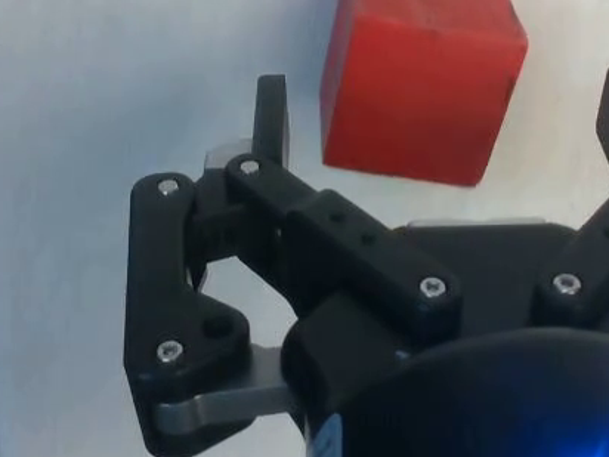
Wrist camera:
Operator: Of the two, the spot at pixel (x=148, y=305) and the spot at pixel (x=249, y=302), which is closest to the camera?
Robot: the spot at pixel (x=148, y=305)
Operator: Quick sanity check: the spot at pixel (x=55, y=56) more than 39 cm out from the camera?
Robot: no
Operator: Quick one: how much further out is the spot at pixel (x=390, y=298) than the spot at pixel (x=509, y=355)? Round it.
Robot: 2 cm
Operator: how far away is the spot at pixel (x=552, y=370) from the camera in this shot
Round it.
Robot: 11 cm
Operator: distance camera the spot at pixel (x=144, y=383)
Round it.
Robot: 14 cm
Operator: Straight-line distance, the spot at pixel (x=552, y=370) to the spot at pixel (x=55, y=56)? Round it.
Robot: 23 cm
